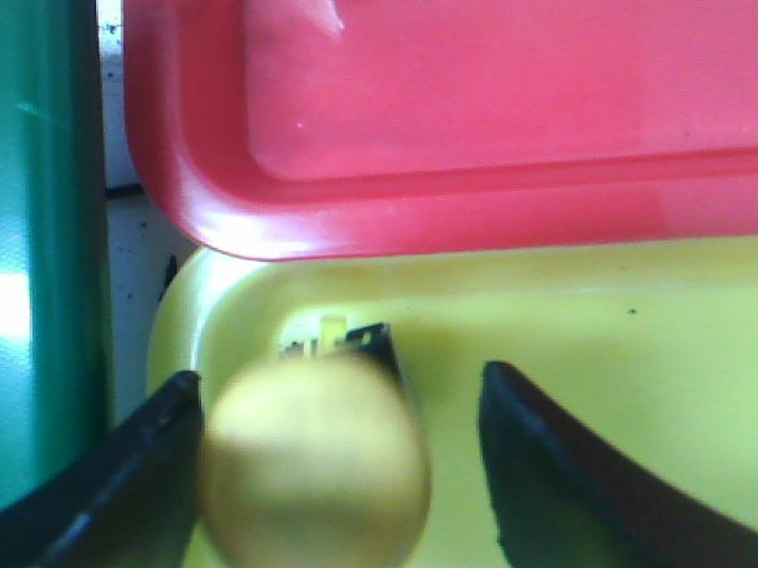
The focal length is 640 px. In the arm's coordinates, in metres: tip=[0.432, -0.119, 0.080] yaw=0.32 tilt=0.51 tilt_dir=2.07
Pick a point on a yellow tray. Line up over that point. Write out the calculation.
Yellow tray: pixel (635, 333)
Spot straight below the gripper: (355, 416)
Error right in the image: about 0.069 m
Error up in the image: about 0.014 m
Image right, in the arm's axes = (cos(yaw), sin(yaw)) = (cos(0.32), sin(0.32)) = (0.949, 0.315)
Image up, in the arm's axes = (-sin(yaw), cos(yaw)) = (-0.315, 0.949)
Move = error right * image right + error up * image up = 0.069 * (0.949, 0.315) + 0.014 * (-0.315, 0.949) = (0.061, 0.035) m
Target = tip + move = (0.432, -0.119) + (0.061, 0.035) = (0.493, -0.084) m
Length of the move = sqrt(0.061^2 + 0.035^2) = 0.070 m
Lined up before moving (within 0.02 m)? 0.070 >= 0.02, so no
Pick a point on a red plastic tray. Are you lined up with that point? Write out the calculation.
Red plastic tray: pixel (491, 95)
Spot straight below the gripper: (355, 416)
Error right in the image: about 0.034 m
Error up in the image: about 0.080 m
Image right, in the arm's axes = (cos(yaw), sin(yaw)) = (cos(0.32), sin(0.32)) = (0.949, 0.315)
Image up, in the arm's axes = (-sin(yaw), cos(yaw)) = (-0.315, 0.949)
Move = error right * image right + error up * image up = 0.034 * (0.949, 0.315) + 0.080 * (-0.315, 0.949) = (0.007, 0.087) m
Target = tip + move = (0.432, -0.119) + (0.007, 0.087) = (0.439, -0.032) m
Length of the move = sqrt(0.007^2 + 0.087^2) = 0.087 m
Lined up (within 0.02 m)? 0.087 >= 0.02, so no
